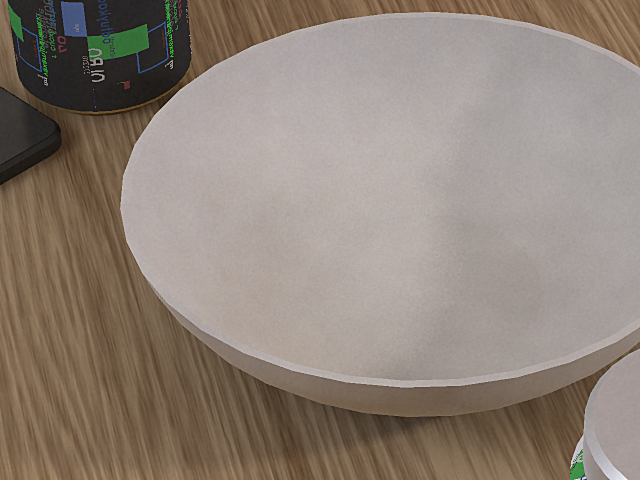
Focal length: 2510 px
In this image, is the bowl near (400, 211) over 500 millimetres away from the camera? Write 1 for yes and 0 for no.
1
Given 2000 millimetres, is the spot at pixel (288, 143) nearer the camera than that? Write 1 for yes and 0 for no.
1
Can you estimate how far the bowl near (400, 211) is from the spot at pixel (288, 143)?
~46 millimetres
What depth does the camera see the spot at pixel (286, 308) at?
~836 millimetres
